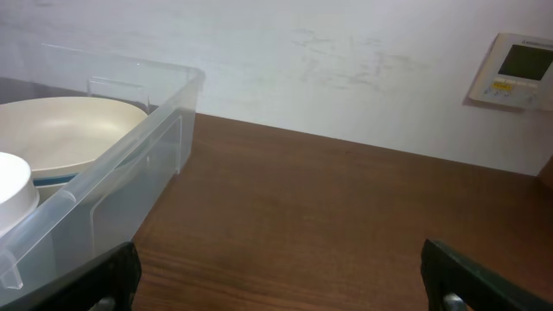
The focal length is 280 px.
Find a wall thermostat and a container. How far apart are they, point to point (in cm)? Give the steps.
Wall thermostat: pixel (513, 82), depth ≈ 54.1 cm
Container: pixel (89, 218), depth ≈ 20.2 cm
Gap across the image ≈ 63.0 cm
Depth gap = 54.1 - 20.2 = 33.9 cm
Distance = √(gap across the image² + depth gap²) = √(63.0² + 33.9²) = 71.5 cm
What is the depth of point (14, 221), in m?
0.158
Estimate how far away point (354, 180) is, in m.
0.489
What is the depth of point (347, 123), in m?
0.617
